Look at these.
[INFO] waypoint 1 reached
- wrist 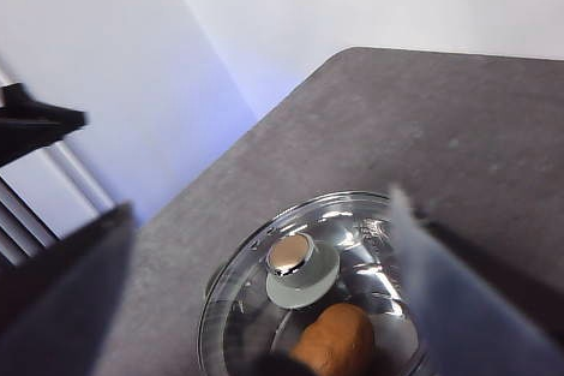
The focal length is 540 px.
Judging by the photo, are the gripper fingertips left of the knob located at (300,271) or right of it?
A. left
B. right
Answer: A. left
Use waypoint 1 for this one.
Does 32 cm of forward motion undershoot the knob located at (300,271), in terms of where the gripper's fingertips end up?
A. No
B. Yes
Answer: A. No
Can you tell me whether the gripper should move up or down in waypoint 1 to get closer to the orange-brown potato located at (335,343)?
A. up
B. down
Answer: B. down
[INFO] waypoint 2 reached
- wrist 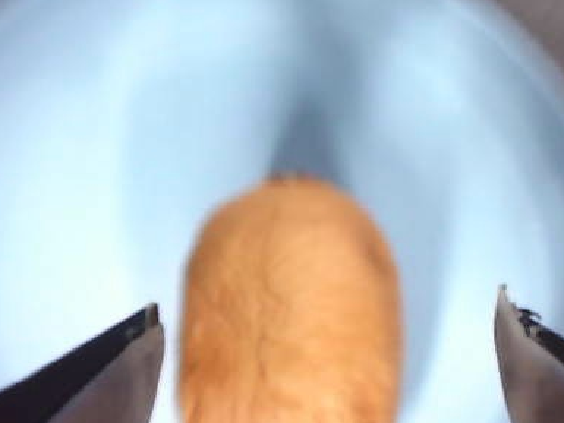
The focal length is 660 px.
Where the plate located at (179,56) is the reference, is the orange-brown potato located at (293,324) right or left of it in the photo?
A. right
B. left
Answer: A. right
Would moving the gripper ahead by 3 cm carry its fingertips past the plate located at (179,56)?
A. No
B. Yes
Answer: A. No
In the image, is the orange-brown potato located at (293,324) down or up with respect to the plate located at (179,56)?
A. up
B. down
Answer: B. down
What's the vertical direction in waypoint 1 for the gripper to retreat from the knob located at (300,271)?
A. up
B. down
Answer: A. up
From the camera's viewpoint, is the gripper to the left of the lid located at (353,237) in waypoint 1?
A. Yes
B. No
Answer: A. Yes
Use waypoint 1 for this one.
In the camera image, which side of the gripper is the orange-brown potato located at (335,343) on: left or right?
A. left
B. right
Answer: B. right
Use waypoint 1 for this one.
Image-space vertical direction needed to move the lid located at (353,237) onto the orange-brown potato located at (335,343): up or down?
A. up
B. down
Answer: B. down
